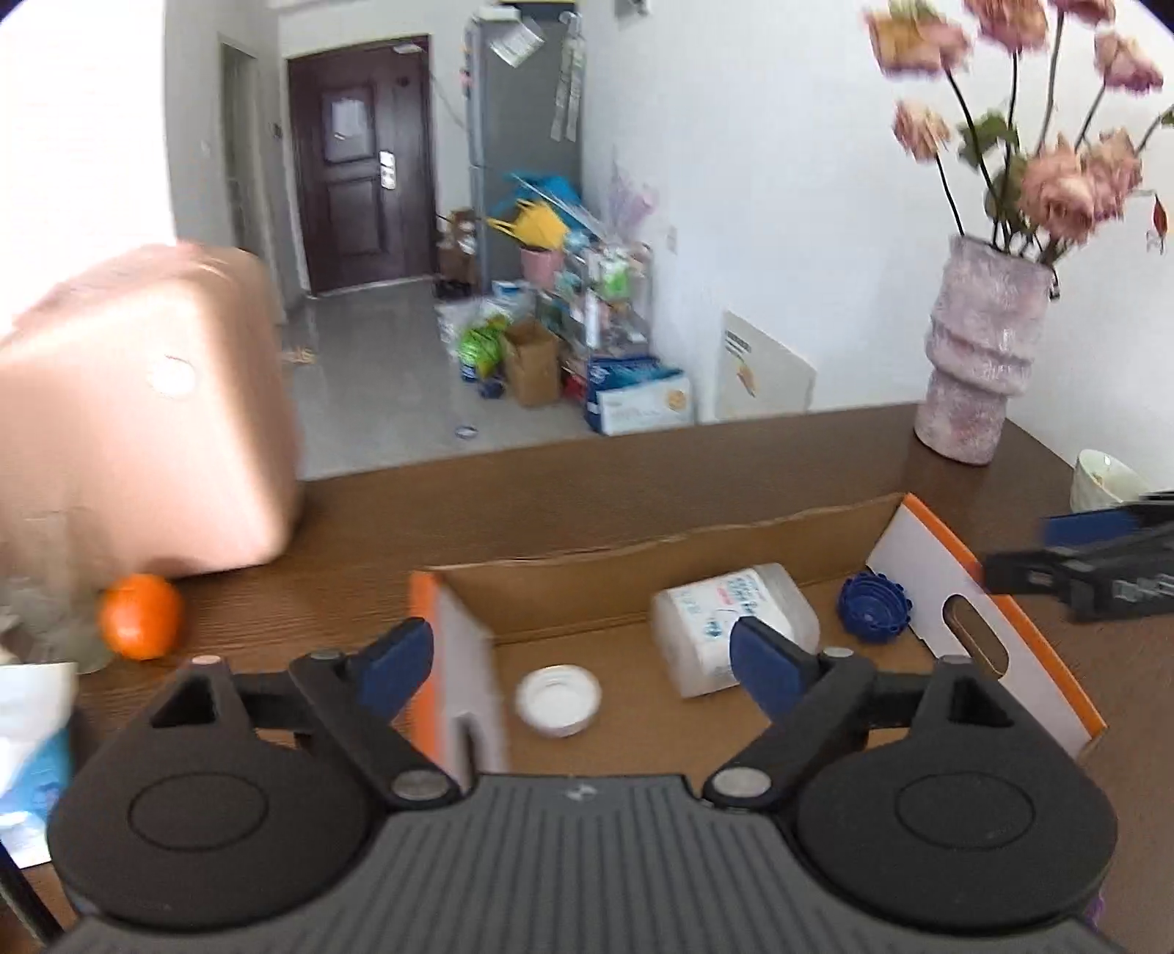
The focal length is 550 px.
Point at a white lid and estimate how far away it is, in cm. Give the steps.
Position in the image: (557, 700)
Opposite edges: (513, 701), (601, 701)
Size in pixels = 601 - 513 = 88 px
Real size ~ 4.6 cm
Distance = focal length * real size / size in pixels = 550 * 4.6 / 88 = 28.8 cm
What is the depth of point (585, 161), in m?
2.363
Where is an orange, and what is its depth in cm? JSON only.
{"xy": [139, 616], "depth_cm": 27.2}
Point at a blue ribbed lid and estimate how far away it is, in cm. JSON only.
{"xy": [872, 605], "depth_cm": 31.6}
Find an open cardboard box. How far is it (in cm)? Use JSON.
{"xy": [660, 569], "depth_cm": 31.5}
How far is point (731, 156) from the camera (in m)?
1.204
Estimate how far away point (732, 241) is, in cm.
130.8
